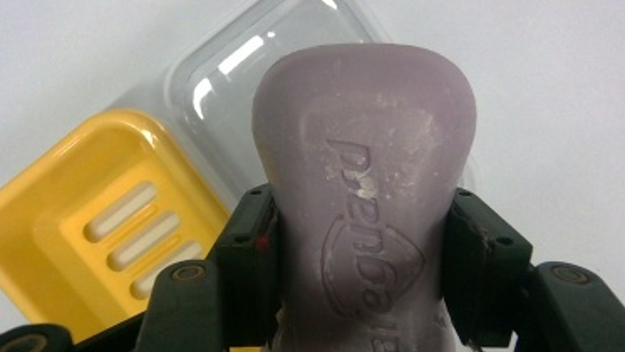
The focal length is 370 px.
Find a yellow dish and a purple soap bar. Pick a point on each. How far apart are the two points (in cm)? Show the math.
Yellow dish: pixel (109, 212), depth ≈ 17.1 cm
Purple soap bar: pixel (364, 121), depth ≈ 7.0 cm
Gap in the image plane ≈ 11.1 cm
Depth gap = 17.1 - 7.0 = 10.1 cm
Distance = √(gap in the image plane² + depth gap²) = √(11.1² + 10.1²) = 15.0 cm
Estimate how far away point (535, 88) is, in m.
0.173
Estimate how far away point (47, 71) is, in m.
0.172
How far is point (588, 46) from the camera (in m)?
0.171
